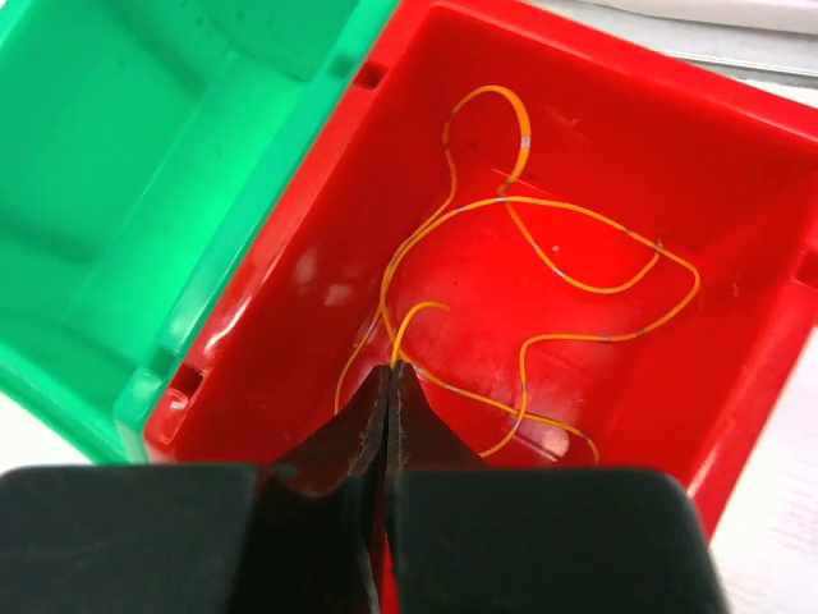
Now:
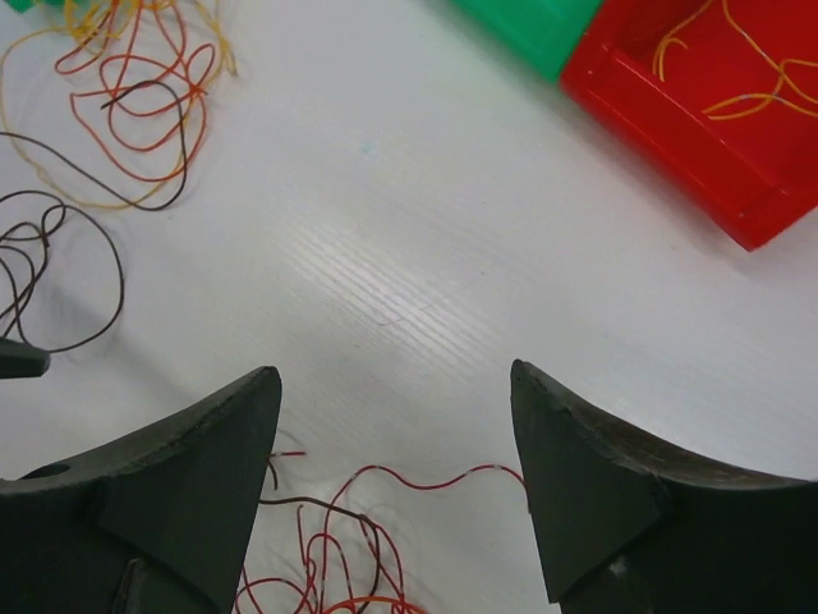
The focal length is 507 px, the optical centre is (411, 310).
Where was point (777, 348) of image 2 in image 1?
out of view
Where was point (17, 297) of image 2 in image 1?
out of view
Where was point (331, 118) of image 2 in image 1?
out of view
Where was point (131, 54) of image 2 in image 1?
out of view
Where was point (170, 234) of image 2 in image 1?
out of view
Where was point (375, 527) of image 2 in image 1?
out of view
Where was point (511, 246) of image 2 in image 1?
out of view
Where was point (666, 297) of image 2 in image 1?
out of view
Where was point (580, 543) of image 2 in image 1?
on the gripper
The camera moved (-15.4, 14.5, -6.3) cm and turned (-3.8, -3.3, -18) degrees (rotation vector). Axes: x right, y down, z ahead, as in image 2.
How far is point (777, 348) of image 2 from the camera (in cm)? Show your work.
In image 1: out of view, so can't triangulate
Estimated depth ≈ 22.8 cm
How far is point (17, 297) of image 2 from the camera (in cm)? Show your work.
In image 1: out of view, so can't triangulate
Estimated depth ≈ 31.0 cm
